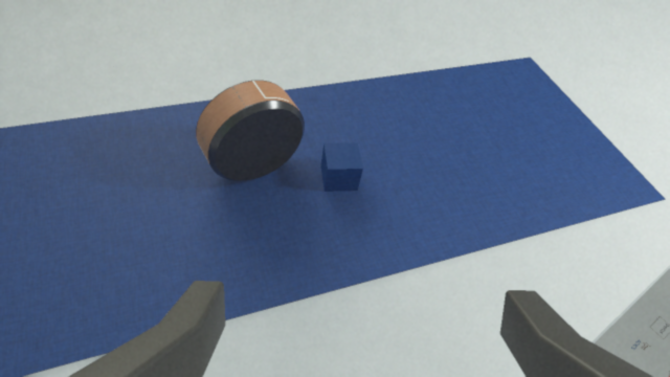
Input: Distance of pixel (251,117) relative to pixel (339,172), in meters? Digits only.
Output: 0.088
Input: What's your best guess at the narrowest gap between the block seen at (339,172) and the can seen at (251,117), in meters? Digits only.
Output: 0.019
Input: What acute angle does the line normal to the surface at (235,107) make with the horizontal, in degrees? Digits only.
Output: 68
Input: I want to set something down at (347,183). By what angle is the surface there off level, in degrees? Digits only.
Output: 90
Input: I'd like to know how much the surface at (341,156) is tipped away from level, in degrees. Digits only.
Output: 0
